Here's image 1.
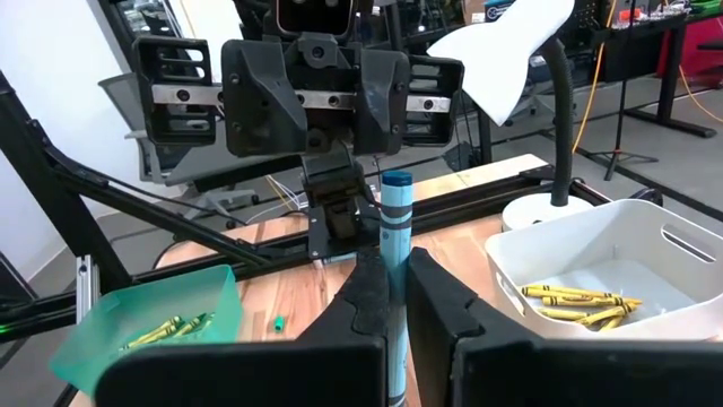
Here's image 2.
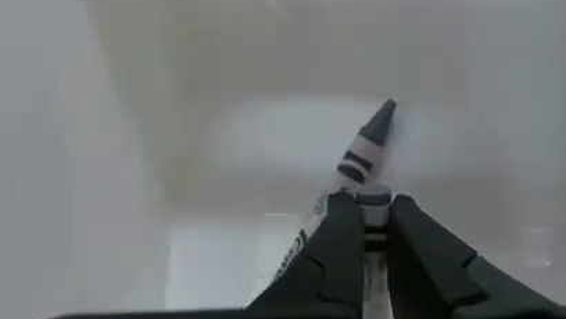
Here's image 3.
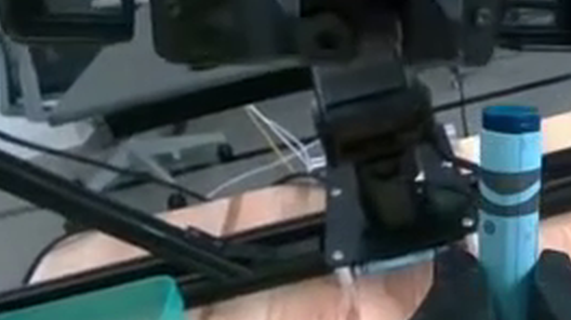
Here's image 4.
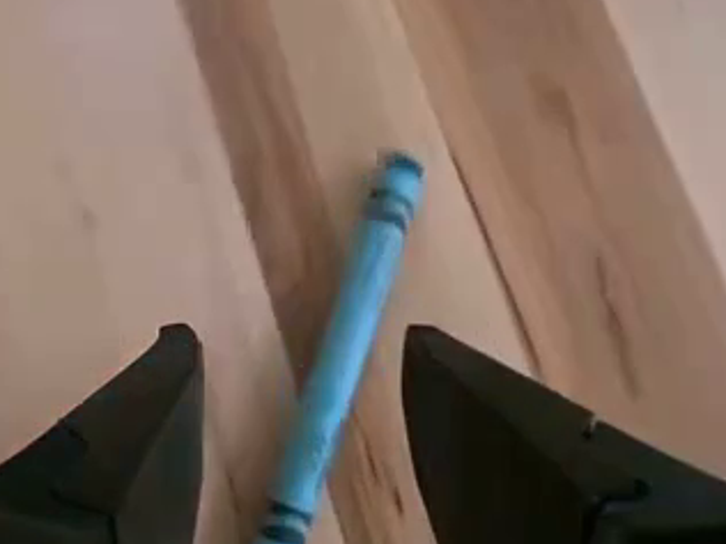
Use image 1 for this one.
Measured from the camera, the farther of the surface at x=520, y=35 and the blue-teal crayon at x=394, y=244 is the surface at x=520, y=35.
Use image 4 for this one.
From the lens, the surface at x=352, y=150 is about 15.2 centimetres away.
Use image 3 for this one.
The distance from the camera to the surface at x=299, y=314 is 54.7 centimetres.
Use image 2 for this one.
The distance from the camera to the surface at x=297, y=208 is 13.5 centimetres.
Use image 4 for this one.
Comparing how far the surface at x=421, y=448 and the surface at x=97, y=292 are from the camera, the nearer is the surface at x=421, y=448.
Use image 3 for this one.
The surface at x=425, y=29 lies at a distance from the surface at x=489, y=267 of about 10.1 centimetres.
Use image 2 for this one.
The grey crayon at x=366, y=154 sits 12.7 centimetres from the camera.
